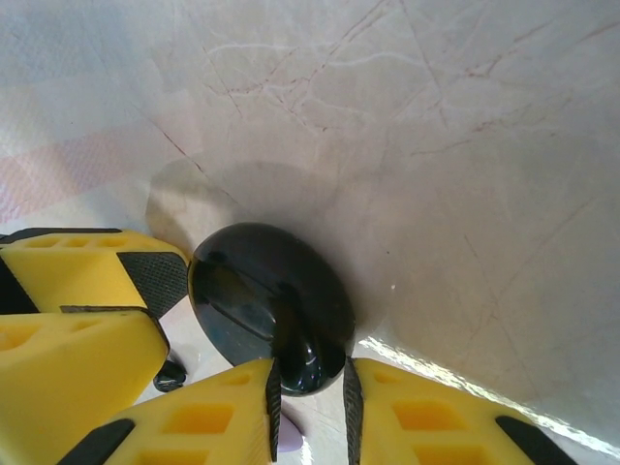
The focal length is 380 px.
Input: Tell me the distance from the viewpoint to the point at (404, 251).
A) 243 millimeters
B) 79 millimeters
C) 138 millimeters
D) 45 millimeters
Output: B
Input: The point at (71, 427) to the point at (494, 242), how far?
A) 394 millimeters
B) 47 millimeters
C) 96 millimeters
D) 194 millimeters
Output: C
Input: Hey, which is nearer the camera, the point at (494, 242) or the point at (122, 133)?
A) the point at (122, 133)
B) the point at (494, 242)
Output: B
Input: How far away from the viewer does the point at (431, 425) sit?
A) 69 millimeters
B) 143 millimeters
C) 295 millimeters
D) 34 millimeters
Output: A
